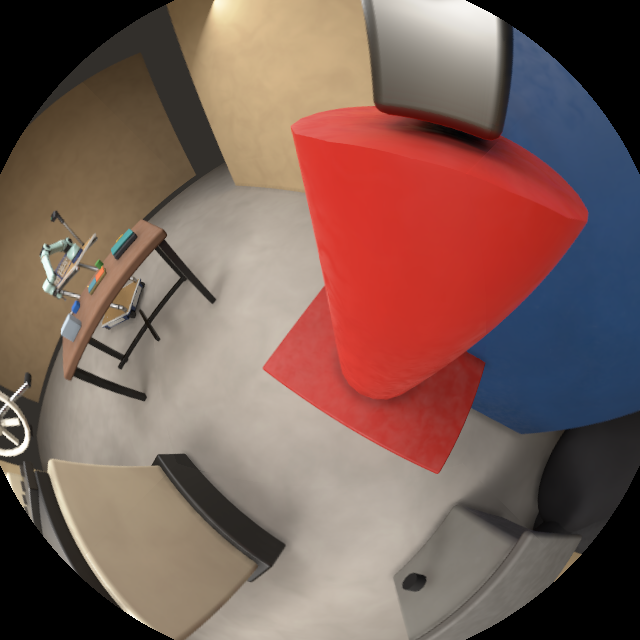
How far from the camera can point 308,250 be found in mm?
1741

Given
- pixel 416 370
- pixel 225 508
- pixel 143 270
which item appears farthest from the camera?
pixel 143 270

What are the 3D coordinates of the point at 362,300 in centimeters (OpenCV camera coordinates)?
(3.8, -1.7, 18.7)

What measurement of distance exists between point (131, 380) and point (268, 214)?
89.04 inches

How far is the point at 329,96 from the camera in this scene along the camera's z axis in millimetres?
1049

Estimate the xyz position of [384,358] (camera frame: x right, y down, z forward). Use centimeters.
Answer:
(8.5, 5.1, 26.7)

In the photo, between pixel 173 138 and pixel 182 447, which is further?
pixel 173 138

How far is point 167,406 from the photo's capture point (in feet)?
4.094

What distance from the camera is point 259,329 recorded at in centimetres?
144.6

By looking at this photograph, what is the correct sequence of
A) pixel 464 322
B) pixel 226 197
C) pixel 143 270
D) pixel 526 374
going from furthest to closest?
pixel 226 197
pixel 143 270
pixel 526 374
pixel 464 322

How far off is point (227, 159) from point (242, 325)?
2.687 m

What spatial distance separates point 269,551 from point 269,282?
184.2 centimetres

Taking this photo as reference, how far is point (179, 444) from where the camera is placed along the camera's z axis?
1.102 meters

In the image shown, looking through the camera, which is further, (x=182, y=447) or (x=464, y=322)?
(x=182, y=447)

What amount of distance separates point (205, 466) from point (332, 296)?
1.479 meters

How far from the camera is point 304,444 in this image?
1.057 m

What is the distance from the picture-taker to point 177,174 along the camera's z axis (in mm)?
3421

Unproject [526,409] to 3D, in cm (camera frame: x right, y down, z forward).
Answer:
(96.5, 41.8, 58.6)

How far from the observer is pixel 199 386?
1.299 metres

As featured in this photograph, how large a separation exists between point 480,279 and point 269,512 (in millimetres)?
1447

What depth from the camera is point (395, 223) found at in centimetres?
9.7

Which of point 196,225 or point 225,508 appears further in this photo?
point 196,225

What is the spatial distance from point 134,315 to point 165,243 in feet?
4.456
